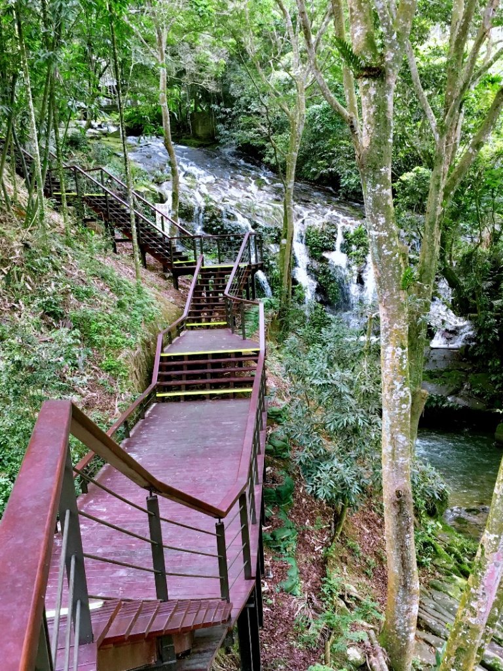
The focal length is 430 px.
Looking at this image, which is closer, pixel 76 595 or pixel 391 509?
pixel 76 595

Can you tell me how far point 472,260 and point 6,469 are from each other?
14129 millimetres

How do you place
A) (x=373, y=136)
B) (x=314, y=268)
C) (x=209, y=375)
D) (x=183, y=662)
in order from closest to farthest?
(x=183, y=662), (x=373, y=136), (x=209, y=375), (x=314, y=268)

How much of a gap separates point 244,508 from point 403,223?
11.7 metres

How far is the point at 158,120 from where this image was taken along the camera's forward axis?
2297cm

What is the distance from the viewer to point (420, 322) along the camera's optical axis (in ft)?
23.2

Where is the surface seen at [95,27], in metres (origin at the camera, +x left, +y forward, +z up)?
(3.08, 8.48, 6.10)

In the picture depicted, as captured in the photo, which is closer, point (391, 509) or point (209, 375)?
point (391, 509)

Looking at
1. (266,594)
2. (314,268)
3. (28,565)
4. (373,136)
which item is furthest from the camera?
(314,268)

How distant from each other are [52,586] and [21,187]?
33.6 ft

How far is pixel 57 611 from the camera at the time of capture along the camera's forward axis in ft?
3.37

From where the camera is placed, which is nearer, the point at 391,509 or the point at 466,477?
the point at 391,509

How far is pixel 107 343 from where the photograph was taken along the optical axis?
712 centimetres

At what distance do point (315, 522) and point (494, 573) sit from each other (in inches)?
137

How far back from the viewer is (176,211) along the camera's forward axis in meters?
13.8

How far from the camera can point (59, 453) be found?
1161mm

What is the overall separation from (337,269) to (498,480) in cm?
1331

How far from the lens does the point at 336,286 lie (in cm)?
1585

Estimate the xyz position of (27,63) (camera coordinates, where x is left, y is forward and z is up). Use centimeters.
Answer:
(387, 743, 470)

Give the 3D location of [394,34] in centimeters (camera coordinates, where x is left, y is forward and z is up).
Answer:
(-129, 385, 270)

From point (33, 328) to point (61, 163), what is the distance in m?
5.20

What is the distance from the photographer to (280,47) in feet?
42.7

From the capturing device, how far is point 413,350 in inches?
290
